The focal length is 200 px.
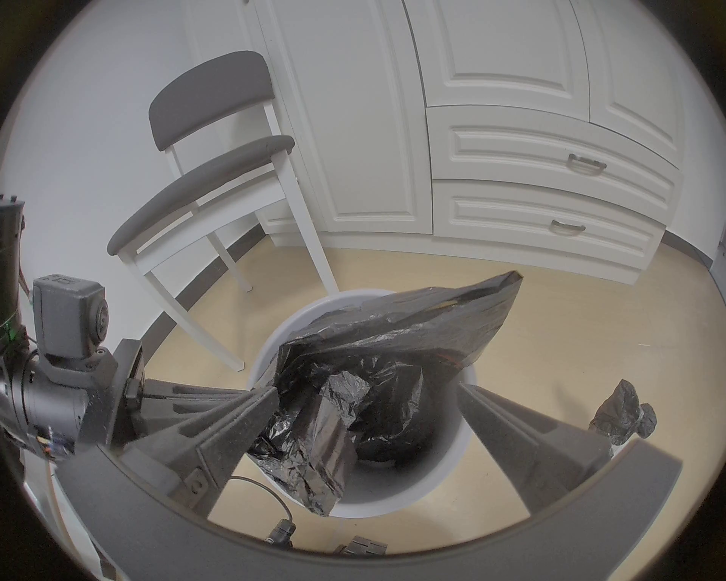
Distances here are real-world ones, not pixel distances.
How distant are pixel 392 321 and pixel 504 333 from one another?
0.437 meters

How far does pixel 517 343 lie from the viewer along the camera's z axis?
0.370 metres

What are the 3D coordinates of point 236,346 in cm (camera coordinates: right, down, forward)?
(-40.1, 17.5, 54.1)

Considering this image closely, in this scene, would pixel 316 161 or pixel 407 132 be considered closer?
pixel 407 132

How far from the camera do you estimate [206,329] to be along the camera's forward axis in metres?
0.632

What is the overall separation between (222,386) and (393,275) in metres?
0.613

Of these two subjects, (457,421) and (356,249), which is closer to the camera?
(457,421)

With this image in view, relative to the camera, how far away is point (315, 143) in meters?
0.506

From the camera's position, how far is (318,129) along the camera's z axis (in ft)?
1.543

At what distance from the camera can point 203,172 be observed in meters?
0.195

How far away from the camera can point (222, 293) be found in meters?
0.774

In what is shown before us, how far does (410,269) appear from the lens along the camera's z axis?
0.624m

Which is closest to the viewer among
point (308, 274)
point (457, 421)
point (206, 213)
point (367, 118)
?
point (457, 421)

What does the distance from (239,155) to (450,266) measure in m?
0.604

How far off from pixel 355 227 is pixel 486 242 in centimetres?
44.4

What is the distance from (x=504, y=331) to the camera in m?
0.400

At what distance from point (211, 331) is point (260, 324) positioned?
242mm

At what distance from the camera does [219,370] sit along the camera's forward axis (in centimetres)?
48.4

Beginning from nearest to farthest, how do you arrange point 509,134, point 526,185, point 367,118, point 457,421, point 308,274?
point 457,421 → point 509,134 → point 526,185 → point 367,118 → point 308,274

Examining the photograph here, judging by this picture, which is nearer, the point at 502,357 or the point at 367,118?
the point at 502,357

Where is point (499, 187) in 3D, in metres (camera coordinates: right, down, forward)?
(0.349, -0.264, 0.404)

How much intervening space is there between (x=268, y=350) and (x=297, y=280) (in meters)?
0.525

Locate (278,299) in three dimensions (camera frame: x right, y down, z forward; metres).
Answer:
(-0.298, 0.029, 0.659)
